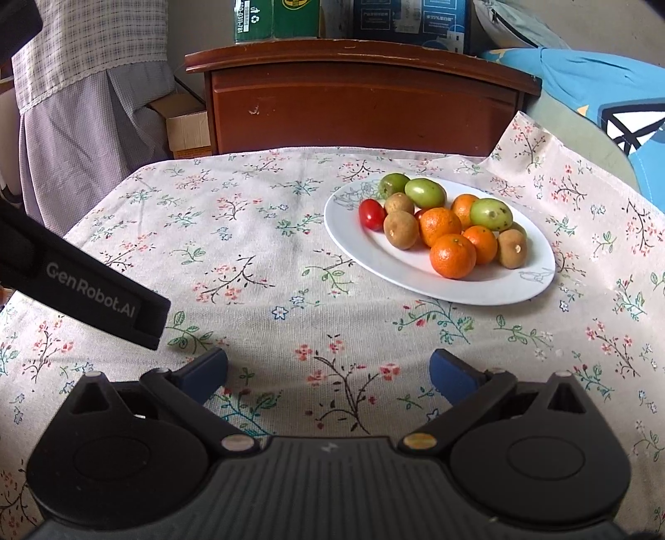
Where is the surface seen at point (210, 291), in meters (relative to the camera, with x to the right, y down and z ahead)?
(-0.079, 0.009, 0.199)

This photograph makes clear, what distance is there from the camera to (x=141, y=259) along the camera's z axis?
225 millimetres

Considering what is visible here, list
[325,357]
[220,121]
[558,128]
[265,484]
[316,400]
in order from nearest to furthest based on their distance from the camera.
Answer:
[265,484] < [316,400] < [325,357] < [558,128] < [220,121]

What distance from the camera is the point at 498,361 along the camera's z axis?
0.501 ft

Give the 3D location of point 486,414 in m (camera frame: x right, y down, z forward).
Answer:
(0.040, 0.034, 0.065)

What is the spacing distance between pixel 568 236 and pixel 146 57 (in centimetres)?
76.6

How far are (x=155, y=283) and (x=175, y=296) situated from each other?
28 mm

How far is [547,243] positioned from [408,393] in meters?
0.201

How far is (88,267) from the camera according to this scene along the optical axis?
6.9 centimetres

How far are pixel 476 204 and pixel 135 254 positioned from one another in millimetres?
287

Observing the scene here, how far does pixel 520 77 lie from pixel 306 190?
33.9cm

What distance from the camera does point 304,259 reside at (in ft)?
0.735

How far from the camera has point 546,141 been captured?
0.299 metres

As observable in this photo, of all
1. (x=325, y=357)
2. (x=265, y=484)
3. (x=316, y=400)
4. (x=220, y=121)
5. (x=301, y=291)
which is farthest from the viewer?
(x=220, y=121)

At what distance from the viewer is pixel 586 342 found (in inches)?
6.19

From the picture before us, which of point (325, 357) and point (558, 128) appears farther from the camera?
point (558, 128)

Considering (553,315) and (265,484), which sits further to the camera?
(553,315)

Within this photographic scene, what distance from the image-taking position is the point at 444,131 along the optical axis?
37.7 centimetres

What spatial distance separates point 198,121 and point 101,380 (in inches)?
21.85

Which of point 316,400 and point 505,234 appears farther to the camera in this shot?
point 505,234

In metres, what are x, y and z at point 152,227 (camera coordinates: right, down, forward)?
(-0.171, -0.050, 0.264)

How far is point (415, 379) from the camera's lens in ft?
0.481

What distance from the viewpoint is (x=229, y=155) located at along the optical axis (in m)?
0.399
